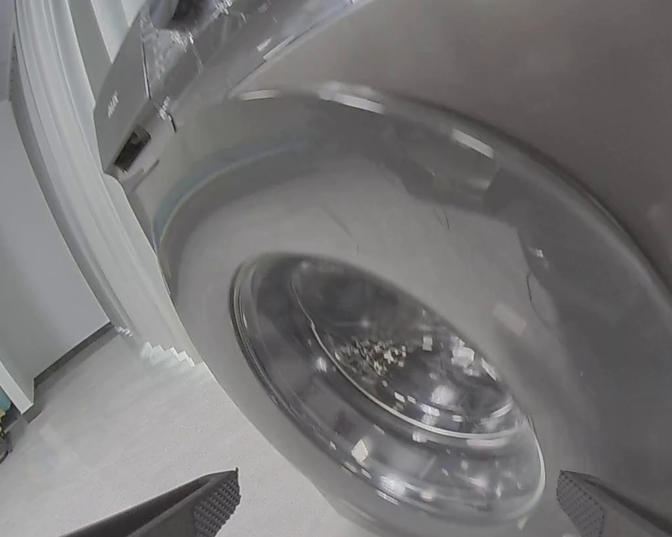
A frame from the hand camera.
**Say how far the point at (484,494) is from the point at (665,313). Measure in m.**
0.277 metres

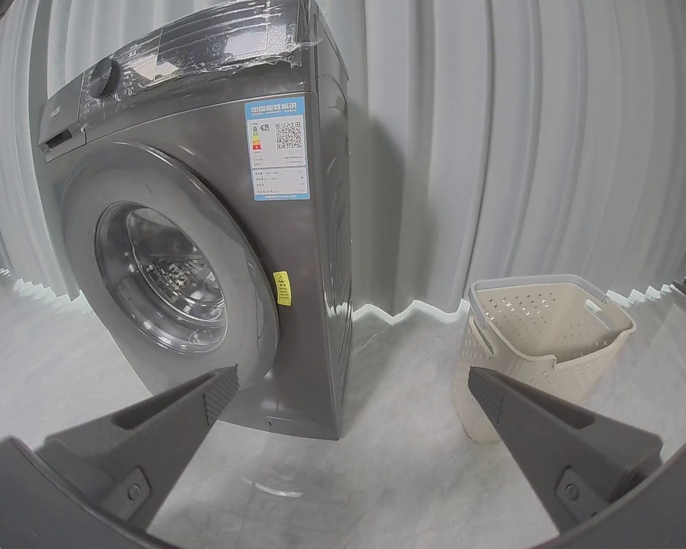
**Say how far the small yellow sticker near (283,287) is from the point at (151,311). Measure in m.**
0.380 metres

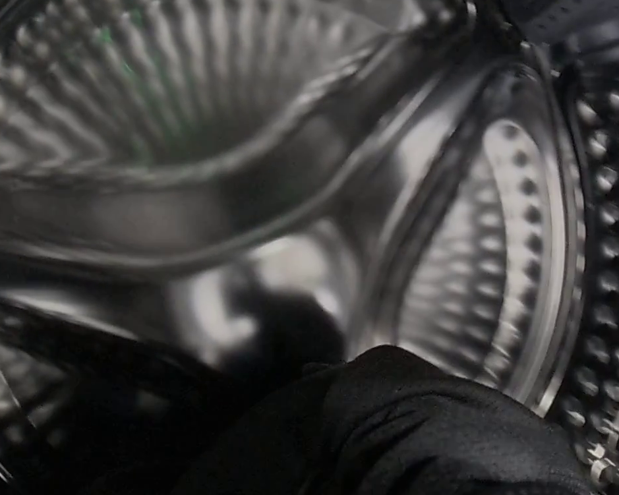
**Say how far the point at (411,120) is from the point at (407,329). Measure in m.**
0.125 metres

